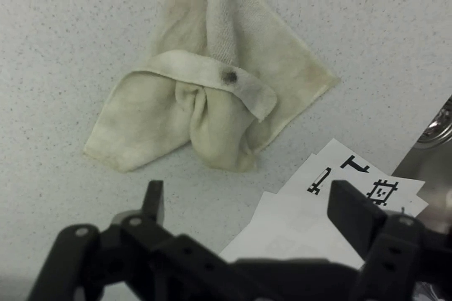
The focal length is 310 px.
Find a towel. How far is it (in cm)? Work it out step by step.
Location: (231, 75)
Opposite edges: (126, 171), (276, 14)
Span in pixels = √((276 - 126)² + (171 - 14)²) = 217 px
Real span ≈ 22.7 cm
Distance = focal length × real span / span in pixels = 310 × 22.7 / 217 = 32.4 cm
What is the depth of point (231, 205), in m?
0.40
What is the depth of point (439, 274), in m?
0.11
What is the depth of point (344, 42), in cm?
30.5
